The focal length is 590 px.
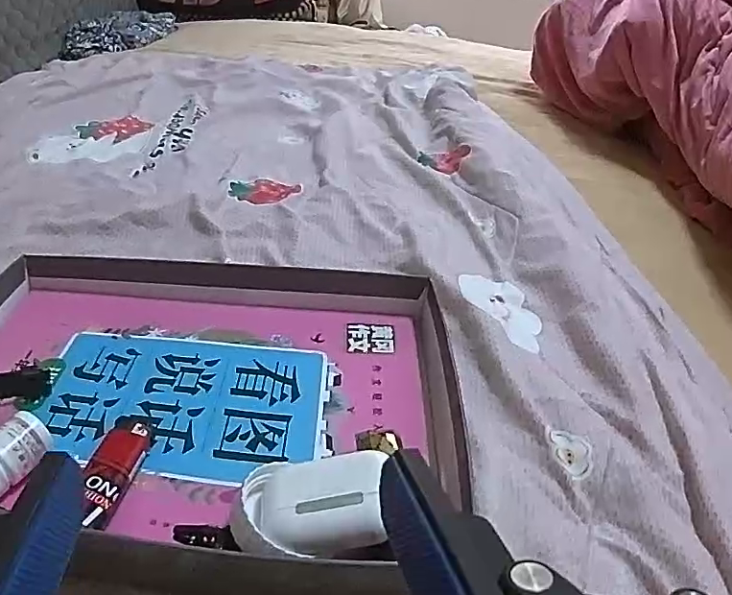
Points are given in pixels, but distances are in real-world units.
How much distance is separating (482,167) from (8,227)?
1.641 ft

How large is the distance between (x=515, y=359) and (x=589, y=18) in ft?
2.60

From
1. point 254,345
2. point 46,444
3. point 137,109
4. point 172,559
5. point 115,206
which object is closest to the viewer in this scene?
point 172,559

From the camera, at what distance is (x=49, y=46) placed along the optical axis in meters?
1.19

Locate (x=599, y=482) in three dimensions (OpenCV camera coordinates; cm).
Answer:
(13.9, 10.3, 31.2)

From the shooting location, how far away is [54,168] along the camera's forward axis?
0.59 metres

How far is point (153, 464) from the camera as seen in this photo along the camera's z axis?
276 mm

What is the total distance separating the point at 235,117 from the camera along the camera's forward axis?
2.467ft

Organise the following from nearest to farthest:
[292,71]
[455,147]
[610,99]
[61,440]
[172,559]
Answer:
[172,559] < [61,440] < [455,147] < [610,99] < [292,71]

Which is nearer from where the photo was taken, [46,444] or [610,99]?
[46,444]

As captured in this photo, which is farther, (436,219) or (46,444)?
(436,219)

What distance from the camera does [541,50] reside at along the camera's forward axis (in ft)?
3.47

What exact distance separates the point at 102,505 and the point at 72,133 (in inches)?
24.29

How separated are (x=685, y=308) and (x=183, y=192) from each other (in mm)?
510

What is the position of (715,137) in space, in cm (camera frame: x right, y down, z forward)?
(45.3, -19.6, 63.3)

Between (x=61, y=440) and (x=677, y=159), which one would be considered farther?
(x=677, y=159)

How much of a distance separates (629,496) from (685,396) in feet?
0.37

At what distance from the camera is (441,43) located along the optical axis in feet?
5.24

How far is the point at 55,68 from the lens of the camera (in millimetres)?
967

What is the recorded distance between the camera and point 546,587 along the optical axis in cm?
7.7

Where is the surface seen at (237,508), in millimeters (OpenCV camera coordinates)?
(-50, 87, 227)

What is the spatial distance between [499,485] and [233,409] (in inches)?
5.95

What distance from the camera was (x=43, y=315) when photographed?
375 mm
